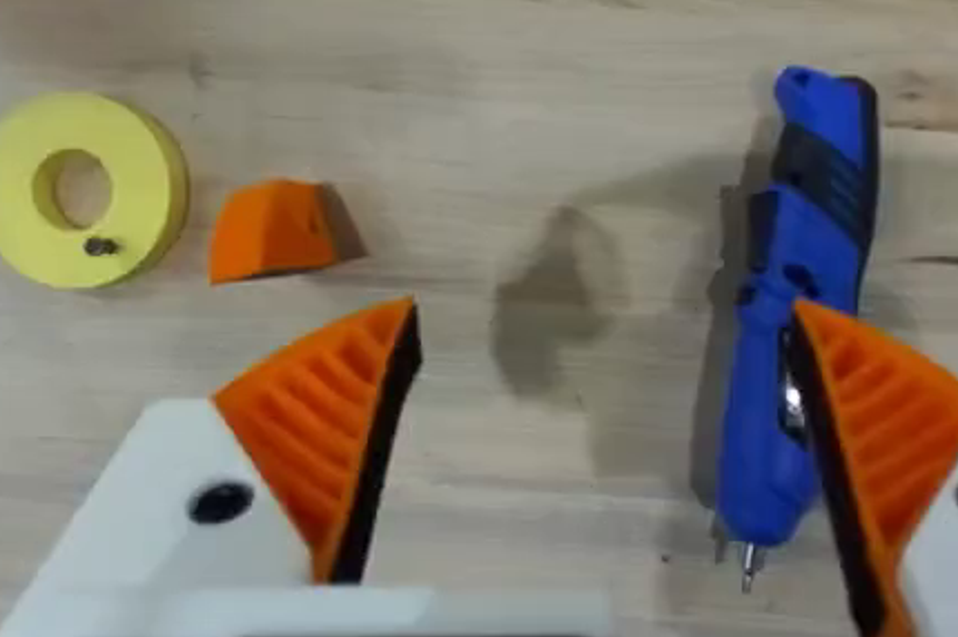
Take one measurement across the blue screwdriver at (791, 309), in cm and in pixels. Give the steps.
Actual size ≈ 20.5 cm
Opposite edges: (742, 547), (840, 78)
Size in pixels = √((840 - 742)² + (547 - 78)²) = 479 px
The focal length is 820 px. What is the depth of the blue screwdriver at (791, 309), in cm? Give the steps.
Depth = focal length × actual size / size in pixels = 820 × 20.5 / 479 = 35.1 cm
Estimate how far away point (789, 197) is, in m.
0.346
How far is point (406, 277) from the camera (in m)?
0.383
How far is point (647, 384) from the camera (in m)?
0.385
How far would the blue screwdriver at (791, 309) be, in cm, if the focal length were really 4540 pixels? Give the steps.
Depth = focal length × actual size / size in pixels = 4540 × 20.5 / 479 = 194.3 cm
